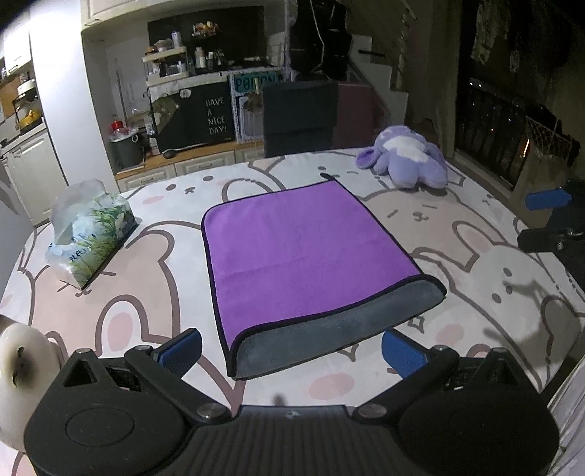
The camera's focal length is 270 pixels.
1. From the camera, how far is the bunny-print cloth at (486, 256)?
It's roughly 41.1 cm from the lens.
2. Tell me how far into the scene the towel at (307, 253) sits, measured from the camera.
It's roughly 40.7 cm from the lens.
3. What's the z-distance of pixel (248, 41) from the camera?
Its depth is about 169.5 cm.
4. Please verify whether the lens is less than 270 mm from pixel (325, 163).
no
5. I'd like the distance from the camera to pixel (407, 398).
Its depth is about 6.5 cm.
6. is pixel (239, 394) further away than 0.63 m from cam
no
